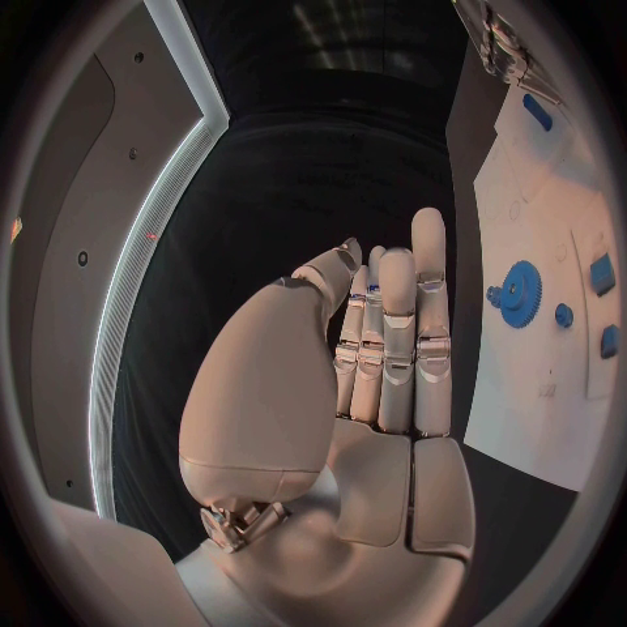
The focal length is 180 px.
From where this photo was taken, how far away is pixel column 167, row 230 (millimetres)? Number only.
1030
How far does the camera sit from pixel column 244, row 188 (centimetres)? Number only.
88.7
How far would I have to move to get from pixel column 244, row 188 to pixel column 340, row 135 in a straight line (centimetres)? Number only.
61.8
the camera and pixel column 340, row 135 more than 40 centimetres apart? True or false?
True
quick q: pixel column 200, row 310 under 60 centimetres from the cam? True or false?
False
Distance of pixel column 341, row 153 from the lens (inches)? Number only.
31.1
